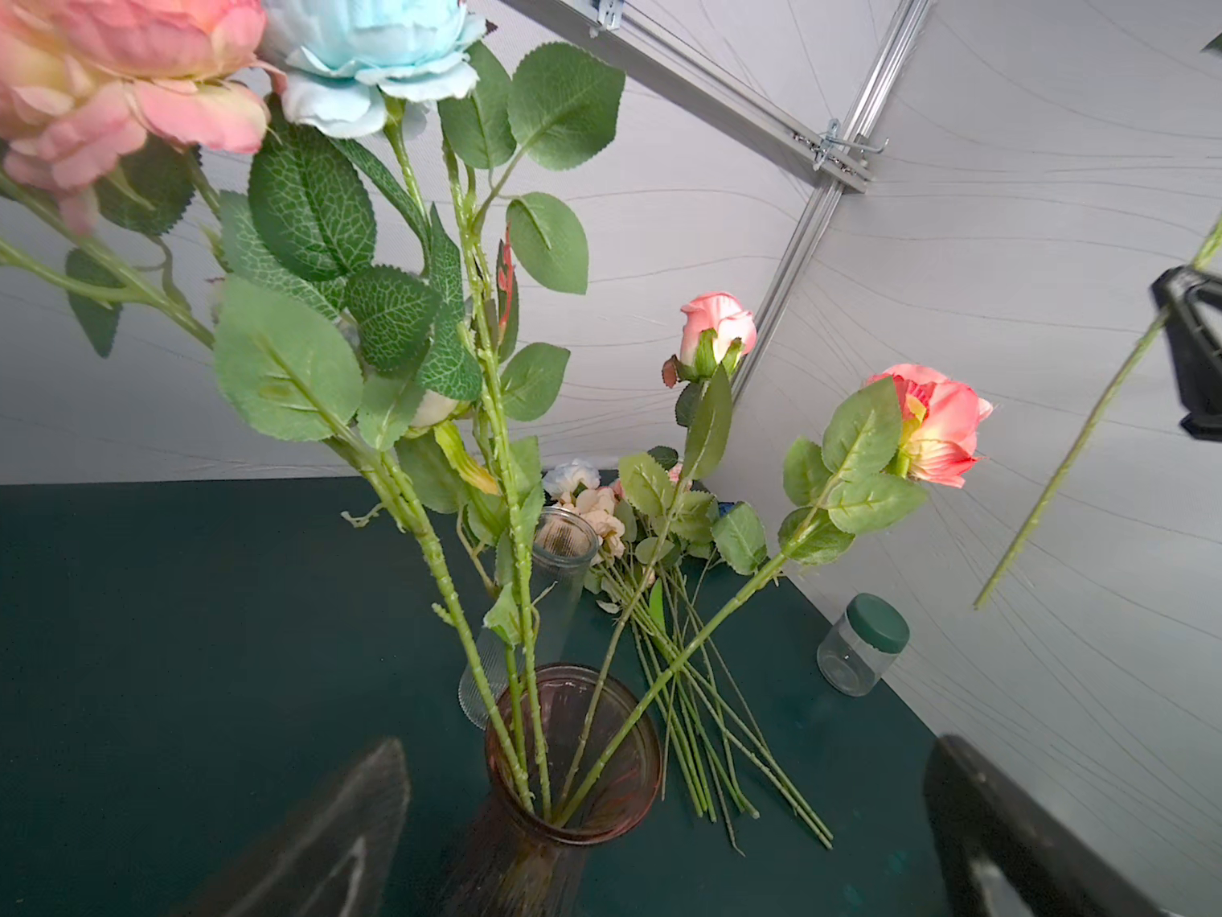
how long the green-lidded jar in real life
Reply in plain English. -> I'd say 5.0 inches.
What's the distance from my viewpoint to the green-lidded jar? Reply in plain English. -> Looks like 27.5 inches.
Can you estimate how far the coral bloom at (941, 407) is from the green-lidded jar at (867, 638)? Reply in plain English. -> Close to 18.5 inches.
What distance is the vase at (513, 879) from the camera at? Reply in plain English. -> Approximately 11.8 inches.
